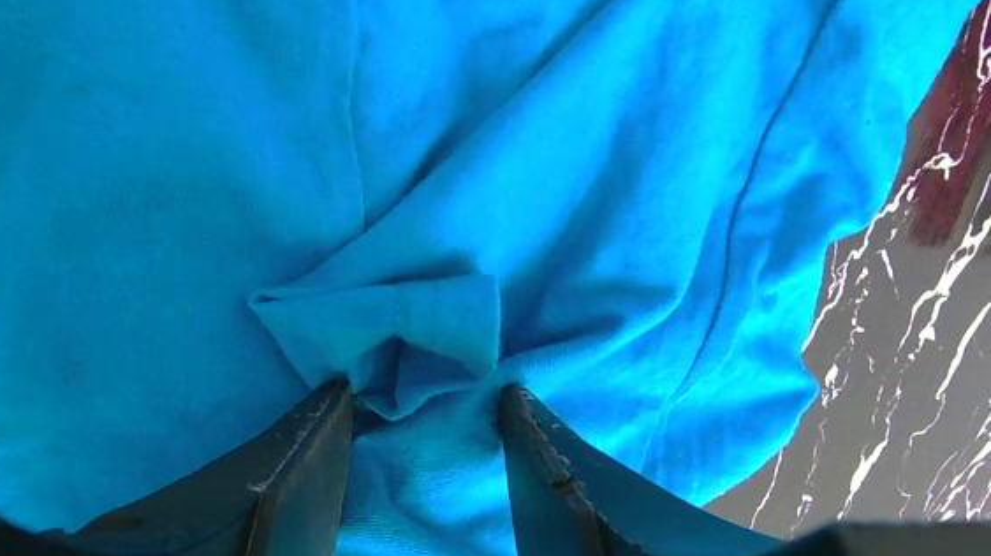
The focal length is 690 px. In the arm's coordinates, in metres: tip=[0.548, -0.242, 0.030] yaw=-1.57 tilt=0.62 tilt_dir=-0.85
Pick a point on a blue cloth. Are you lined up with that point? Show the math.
Blue cloth: pixel (219, 148)
Where the gripper would land, going straight down: (421, 397)
Gap right in the picture ≈ -0.034 m
Gap up in the picture ≈ 0.056 m
Picture right, in the arm's axes = (cos(yaw), sin(yaw)) = (cos(-1.57), sin(-1.57)) = (0.001, -1.000)
Picture up, in the arm's axes = (-sin(yaw), cos(yaw)) = (1.000, 0.001)
Move = gap right × picture right + gap up × picture up = -0.034 × (0.001, -1.000) + 0.056 × (1.000, 0.001) = (0.056, 0.034) m
Target = tip + move = (0.548, -0.242) + (0.056, 0.034) = (0.604, -0.208) m
Length of the move = √(0.056² + 0.034²) = 0.066 m
Lined up (within 0.02 m)? 0.066 ≥ 0.02, so no
